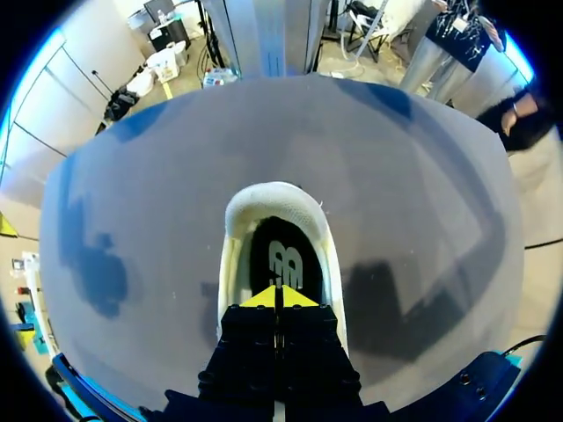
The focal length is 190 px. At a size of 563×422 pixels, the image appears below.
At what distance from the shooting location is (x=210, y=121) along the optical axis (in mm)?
222

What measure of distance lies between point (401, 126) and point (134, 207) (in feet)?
1.345

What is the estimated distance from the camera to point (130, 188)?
0.207 metres

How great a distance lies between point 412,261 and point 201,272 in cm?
24.6

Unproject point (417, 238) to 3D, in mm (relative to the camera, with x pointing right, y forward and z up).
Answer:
(171, 185, -29)

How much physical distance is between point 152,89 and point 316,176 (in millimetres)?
2187

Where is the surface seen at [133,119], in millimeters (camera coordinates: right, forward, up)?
(-281, 236, 184)

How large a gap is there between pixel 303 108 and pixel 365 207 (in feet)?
0.502

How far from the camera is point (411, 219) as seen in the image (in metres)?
0.190

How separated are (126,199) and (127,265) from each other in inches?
3.76

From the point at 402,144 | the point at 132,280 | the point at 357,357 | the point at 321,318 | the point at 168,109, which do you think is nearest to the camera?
the point at 321,318

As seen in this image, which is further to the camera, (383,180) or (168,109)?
(168,109)

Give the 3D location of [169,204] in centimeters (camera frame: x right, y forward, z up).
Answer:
(-13.6, 20.0, 1.3)

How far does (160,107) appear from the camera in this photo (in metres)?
0.235

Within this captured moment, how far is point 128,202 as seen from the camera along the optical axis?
20.3cm

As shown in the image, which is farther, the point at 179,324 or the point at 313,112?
the point at 313,112

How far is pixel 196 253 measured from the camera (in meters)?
0.188

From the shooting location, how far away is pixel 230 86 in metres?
0.236

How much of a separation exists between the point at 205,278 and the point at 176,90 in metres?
1.848

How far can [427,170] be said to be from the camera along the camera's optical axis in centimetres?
20.2

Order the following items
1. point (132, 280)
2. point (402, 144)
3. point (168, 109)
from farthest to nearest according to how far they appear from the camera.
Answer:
point (168, 109)
point (402, 144)
point (132, 280)

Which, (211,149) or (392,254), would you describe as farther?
(211,149)

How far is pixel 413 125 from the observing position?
218 millimetres
